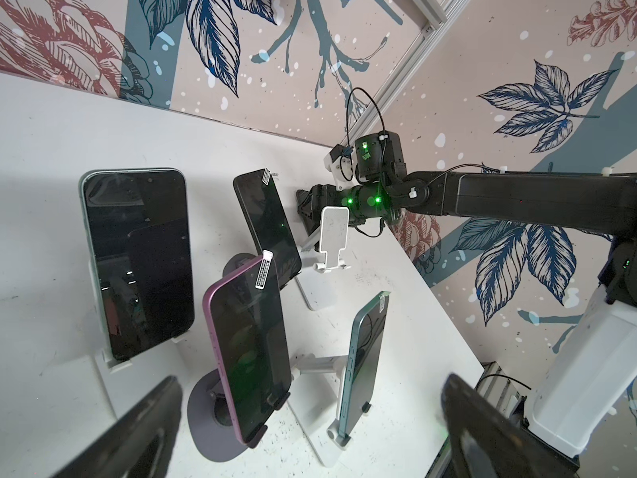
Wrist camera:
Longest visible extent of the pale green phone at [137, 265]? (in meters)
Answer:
Roughly 0.142 m.
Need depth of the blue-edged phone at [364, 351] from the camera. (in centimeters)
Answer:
Roughly 27.8 cm.
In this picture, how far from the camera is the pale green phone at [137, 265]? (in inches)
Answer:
Roughly 8.4 in.
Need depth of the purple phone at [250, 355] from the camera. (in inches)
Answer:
Roughly 8.8 in.
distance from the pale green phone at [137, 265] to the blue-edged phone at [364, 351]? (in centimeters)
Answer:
Roughly 22.2 cm.
